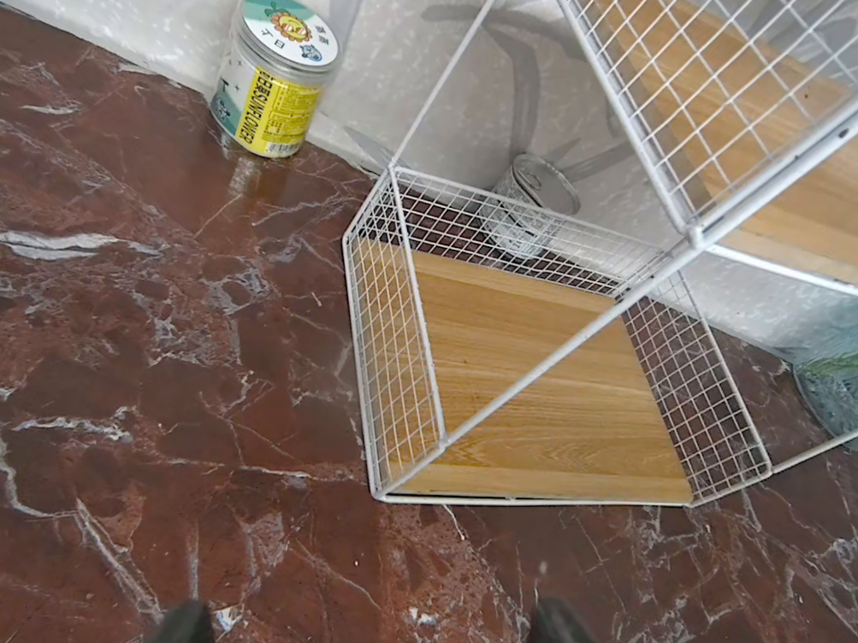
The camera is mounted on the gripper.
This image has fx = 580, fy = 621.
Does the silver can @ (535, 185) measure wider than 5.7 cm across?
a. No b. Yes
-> b
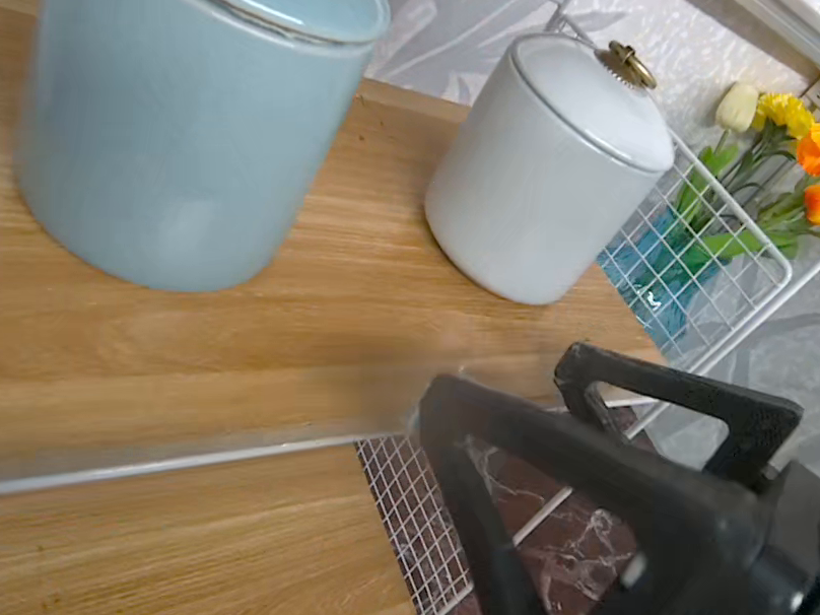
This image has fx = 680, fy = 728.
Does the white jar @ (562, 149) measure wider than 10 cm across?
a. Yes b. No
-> b
